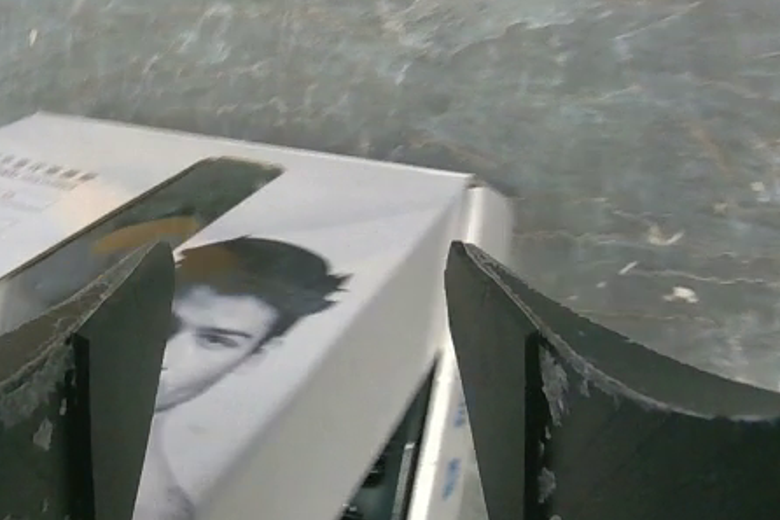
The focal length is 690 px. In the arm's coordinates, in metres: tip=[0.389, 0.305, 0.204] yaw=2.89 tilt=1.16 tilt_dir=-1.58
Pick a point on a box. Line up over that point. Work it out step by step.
Box: pixel (312, 333)
Spot straight below the gripper: (514, 293)
Gap right in the picture: about -0.022 m
Gap up in the picture: about -0.016 m
Picture right, in the arm's axes = (cos(yaw), sin(yaw)) = (cos(2.89), sin(2.89)) = (-0.969, 0.249)
Picture up, in the arm's axes = (-sin(yaw), cos(yaw)) = (-0.249, -0.969)
Move = gap right * picture right + gap up * picture up = -0.022 * (-0.969, 0.249) + (-0.016) * (-0.249, -0.969) = (0.025, 0.010) m
Goal = tip + move = (0.389, 0.305) + (0.025, 0.010) = (0.414, 0.315) m
Length of the move = sqrt(0.025^2 + 0.010^2) = 0.027 m
Lined up already (within 0.02 m)? 0.027 >= 0.02, so no
